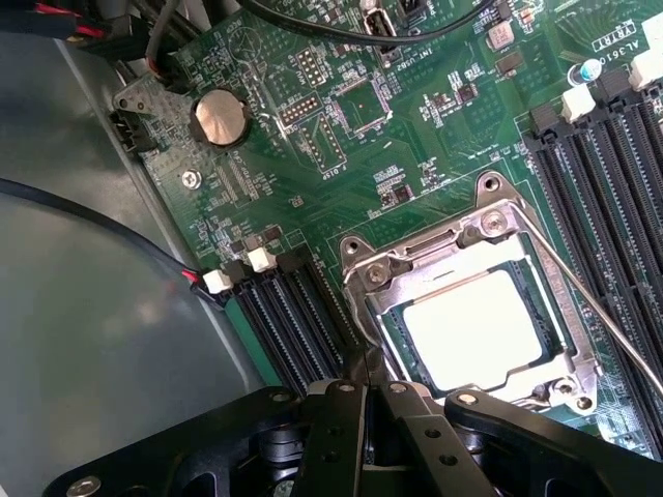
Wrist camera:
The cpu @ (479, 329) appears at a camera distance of 6.0 inches.
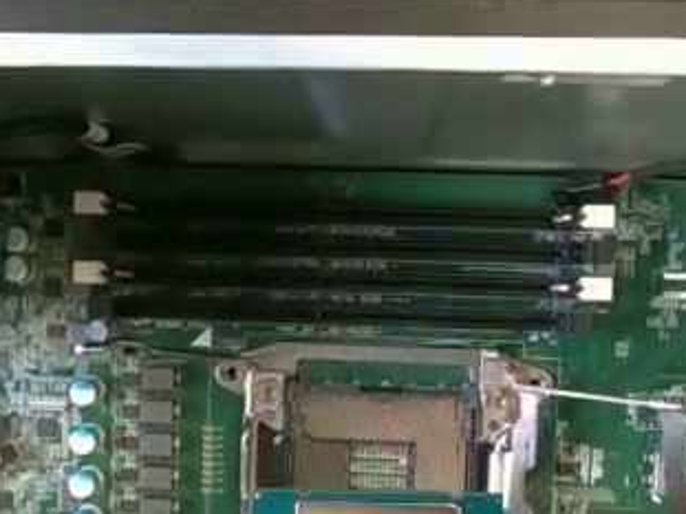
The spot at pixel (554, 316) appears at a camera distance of 10.6 inches.
